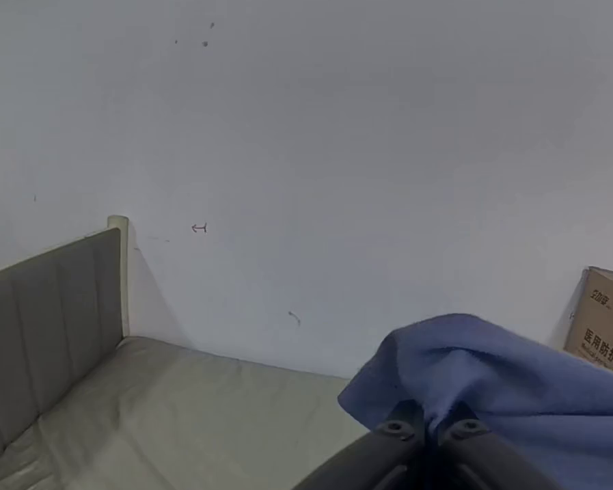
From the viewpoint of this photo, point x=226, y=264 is 121.2 centimetres away.
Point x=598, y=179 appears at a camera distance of 97.1 centimetres.
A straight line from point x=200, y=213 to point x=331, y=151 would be 44.1 centimetres long.
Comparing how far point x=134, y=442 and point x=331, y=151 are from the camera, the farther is point x=331, y=151.
